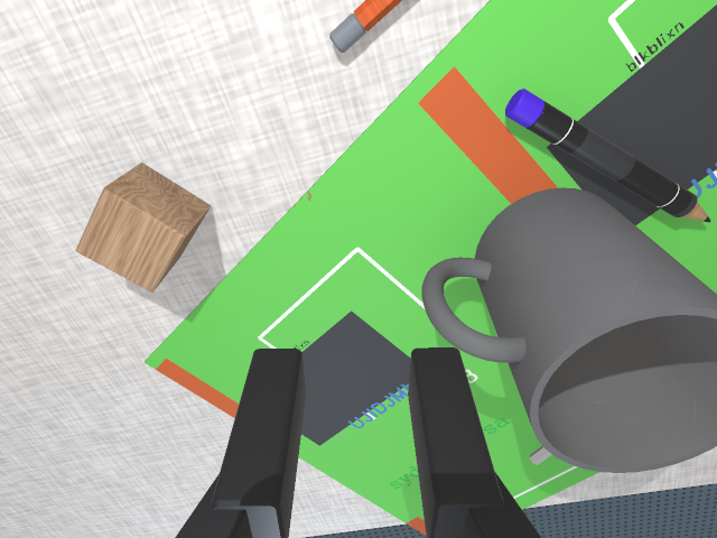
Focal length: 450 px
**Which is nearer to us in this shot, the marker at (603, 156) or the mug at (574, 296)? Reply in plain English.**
The mug is in front.

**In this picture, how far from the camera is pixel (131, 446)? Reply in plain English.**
Roughly 35.4 centimetres.

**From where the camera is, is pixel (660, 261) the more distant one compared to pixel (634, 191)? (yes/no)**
No

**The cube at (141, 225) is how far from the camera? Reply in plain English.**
It's about 20.9 centimetres away.

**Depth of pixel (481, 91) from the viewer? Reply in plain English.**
Roughly 21.1 centimetres from the viewpoint.

